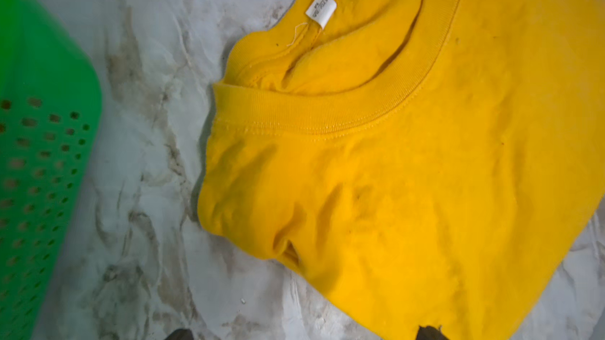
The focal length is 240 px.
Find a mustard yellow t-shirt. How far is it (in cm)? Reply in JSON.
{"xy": [420, 135], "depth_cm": 15.6}
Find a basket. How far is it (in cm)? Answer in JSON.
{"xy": [31, 81], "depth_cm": 8.7}
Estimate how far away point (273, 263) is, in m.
0.156
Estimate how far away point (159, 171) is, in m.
0.144
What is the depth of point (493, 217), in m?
0.169
